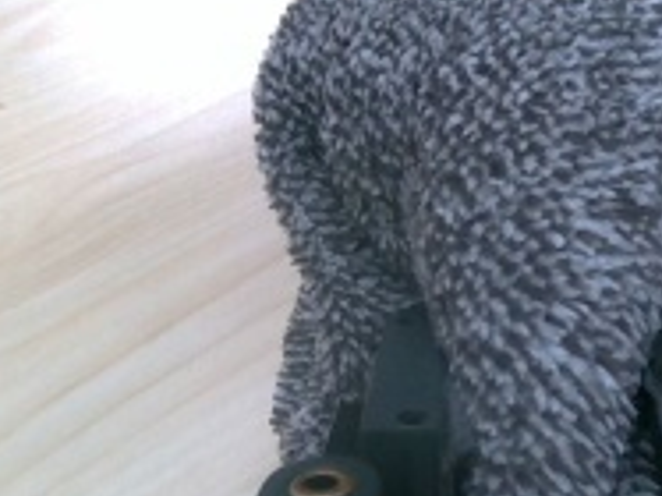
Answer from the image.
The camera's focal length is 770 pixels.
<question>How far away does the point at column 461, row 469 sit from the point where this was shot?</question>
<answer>About 77 millimeters.</answer>
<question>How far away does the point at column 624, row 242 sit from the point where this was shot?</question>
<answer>About 81 millimeters.</answer>
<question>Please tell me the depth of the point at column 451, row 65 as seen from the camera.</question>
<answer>About 95 millimeters.</answer>
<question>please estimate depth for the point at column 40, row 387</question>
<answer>About 209 millimeters.</answer>
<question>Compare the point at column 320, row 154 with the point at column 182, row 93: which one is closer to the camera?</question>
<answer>The point at column 320, row 154.</answer>
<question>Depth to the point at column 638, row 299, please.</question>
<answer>About 79 millimeters.</answer>
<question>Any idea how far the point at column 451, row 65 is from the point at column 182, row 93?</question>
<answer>About 182 millimeters.</answer>
